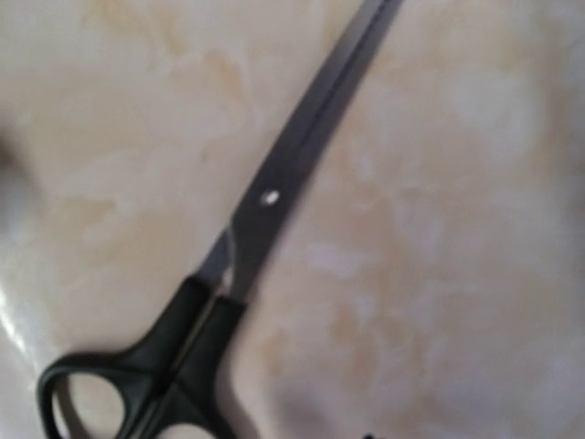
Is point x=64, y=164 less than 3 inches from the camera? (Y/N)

N

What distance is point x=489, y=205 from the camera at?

Approximately 111 millimeters.

